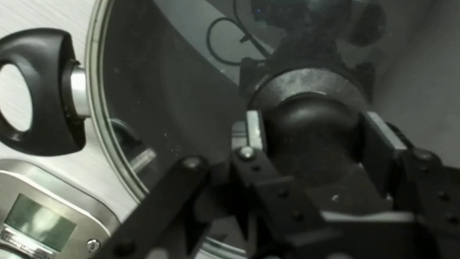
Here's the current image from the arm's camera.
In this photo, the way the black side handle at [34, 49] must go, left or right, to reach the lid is right.
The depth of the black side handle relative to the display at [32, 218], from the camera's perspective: closer.
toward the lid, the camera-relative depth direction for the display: closer
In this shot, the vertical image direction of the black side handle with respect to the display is up.
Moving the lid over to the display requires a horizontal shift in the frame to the left.
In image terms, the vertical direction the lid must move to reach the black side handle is down.
